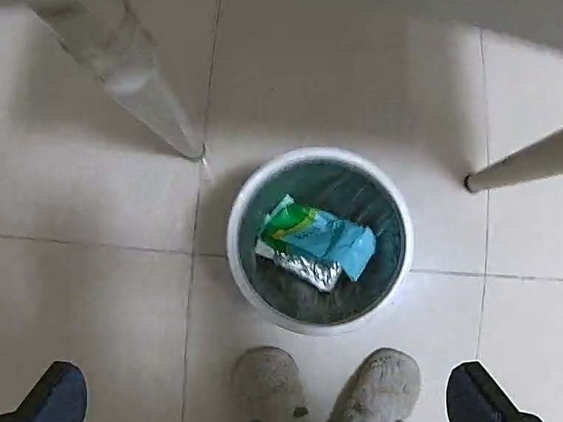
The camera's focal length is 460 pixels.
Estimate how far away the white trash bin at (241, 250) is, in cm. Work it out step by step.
True size ≈ 25.9 cm
Opposite edges: (252, 304), (382, 174)
Apparent size = √((382 − 252)² + (304 − 174)²) = 184 px
Distance from the camera = focal length × true size ÷ apparent size = 460 × 25.9 ÷ 184 = 64.8 cm
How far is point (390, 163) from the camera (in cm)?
91.0
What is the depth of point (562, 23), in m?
0.213
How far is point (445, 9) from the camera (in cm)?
23.0
